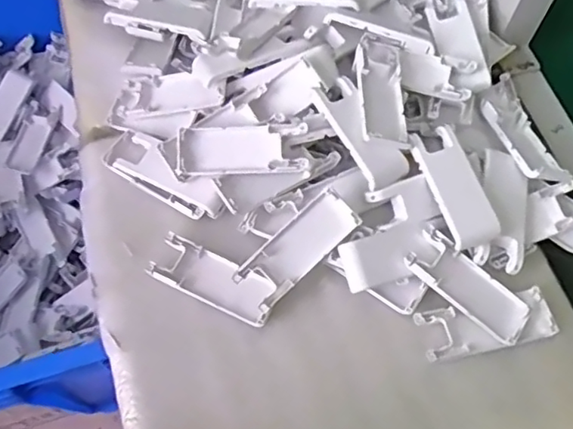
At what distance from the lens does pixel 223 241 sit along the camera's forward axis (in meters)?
0.456

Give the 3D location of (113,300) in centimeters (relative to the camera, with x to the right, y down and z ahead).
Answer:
(-13.7, 6.8, 43.4)

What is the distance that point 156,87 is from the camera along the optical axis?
0.503m

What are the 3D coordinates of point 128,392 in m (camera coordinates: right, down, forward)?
(-0.117, 0.132, 0.406)

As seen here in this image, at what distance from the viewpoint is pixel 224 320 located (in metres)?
0.432

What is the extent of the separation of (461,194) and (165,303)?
0.248 metres

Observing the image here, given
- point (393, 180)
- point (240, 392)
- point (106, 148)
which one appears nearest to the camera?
point (240, 392)

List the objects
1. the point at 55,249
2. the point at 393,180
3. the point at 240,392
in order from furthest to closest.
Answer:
the point at 55,249 → the point at 393,180 → the point at 240,392

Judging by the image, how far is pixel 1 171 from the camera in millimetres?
684

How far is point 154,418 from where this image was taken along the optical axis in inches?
15.58

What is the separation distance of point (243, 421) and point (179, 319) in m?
0.093

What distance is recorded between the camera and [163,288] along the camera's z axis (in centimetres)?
43.5

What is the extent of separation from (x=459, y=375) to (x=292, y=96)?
262mm

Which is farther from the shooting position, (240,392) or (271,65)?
(271,65)

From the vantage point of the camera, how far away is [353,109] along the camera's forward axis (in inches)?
17.93

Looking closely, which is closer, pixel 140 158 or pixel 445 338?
pixel 445 338

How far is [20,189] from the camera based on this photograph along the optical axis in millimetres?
680

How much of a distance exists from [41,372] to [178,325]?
131 mm

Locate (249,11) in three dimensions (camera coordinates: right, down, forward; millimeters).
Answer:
(-35, -192, 520)

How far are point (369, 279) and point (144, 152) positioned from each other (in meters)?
0.221

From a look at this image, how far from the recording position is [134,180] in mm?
476

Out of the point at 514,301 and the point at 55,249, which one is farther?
the point at 55,249

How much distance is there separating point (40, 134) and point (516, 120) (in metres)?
0.569
